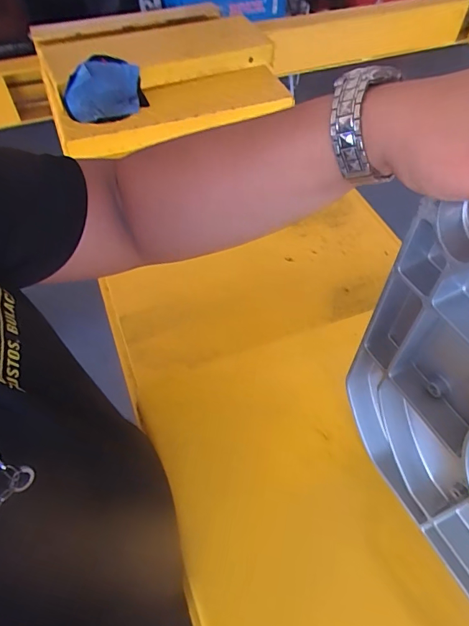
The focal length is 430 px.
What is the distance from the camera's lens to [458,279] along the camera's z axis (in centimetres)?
28.6

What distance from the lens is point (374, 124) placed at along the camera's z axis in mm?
238

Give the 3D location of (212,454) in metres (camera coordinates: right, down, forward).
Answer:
(-0.026, 0.166, 0.502)

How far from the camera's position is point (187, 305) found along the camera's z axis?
0.672m

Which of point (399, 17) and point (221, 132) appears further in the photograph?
point (399, 17)

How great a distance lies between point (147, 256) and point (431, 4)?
158.1cm

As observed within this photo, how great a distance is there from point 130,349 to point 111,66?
1.990ft

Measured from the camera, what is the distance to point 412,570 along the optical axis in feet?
1.399

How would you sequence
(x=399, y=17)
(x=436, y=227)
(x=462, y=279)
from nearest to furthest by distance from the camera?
1. (x=436, y=227)
2. (x=462, y=279)
3. (x=399, y=17)

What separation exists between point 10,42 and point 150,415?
249.6 cm

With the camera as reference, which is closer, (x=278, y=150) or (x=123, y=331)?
(x=278, y=150)

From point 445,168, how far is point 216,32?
0.971 m

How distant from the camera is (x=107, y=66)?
0.851m

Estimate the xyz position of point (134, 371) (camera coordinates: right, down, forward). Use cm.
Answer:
(-14.1, 8.2, 60.0)

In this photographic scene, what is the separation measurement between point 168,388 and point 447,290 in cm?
36.4

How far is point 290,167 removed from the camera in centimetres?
27.8

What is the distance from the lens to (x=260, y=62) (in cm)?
102.8

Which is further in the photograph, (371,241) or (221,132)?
(371,241)

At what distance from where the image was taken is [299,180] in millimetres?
281

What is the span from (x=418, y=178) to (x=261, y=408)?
344 millimetres

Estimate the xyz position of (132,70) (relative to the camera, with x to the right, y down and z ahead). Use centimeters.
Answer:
(-21.2, -50.4, 88.8)

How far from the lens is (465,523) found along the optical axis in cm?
39.7

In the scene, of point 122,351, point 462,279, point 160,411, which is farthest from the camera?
point 122,351
